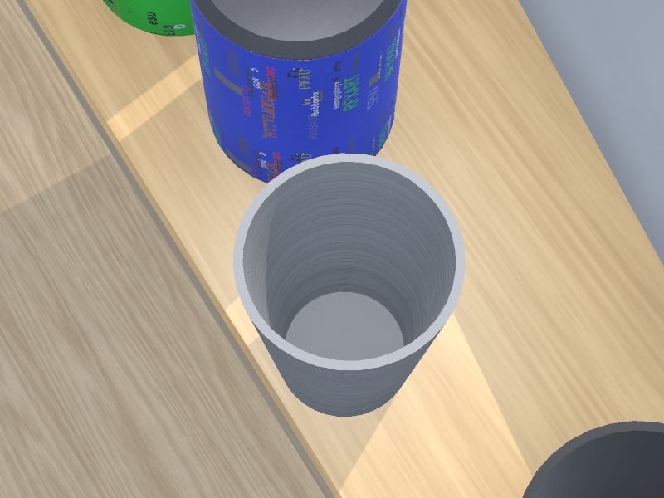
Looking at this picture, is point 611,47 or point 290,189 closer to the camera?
point 290,189

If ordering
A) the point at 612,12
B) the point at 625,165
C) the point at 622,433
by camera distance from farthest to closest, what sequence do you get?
the point at 625,165 → the point at 612,12 → the point at 622,433

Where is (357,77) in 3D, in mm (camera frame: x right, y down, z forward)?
(8, -57, 463)

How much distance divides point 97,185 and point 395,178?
1173mm

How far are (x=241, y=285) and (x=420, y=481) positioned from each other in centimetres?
12.0

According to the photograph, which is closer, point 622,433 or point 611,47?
point 622,433

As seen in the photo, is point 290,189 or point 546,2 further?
point 546,2

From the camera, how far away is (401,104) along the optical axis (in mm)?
553

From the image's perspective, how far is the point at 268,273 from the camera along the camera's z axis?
466 millimetres

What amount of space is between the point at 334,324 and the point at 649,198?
0.13 m

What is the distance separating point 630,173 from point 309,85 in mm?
142

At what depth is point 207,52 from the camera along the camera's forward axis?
46.9 cm

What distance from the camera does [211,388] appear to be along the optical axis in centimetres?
149.0

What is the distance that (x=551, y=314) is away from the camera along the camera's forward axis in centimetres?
52.1

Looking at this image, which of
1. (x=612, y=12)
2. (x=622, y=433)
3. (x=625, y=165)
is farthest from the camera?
(x=625, y=165)

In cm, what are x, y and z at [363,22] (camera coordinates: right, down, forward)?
(1.0, -7.2, 44.1)

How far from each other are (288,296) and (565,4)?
153 mm

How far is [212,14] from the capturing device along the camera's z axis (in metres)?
0.44

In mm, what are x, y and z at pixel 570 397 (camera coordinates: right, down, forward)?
(88, 54, 510)

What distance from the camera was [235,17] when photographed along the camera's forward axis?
0.44 m

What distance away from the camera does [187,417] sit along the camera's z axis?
1.48m

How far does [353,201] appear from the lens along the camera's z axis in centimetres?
46.0

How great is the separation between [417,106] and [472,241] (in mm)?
61
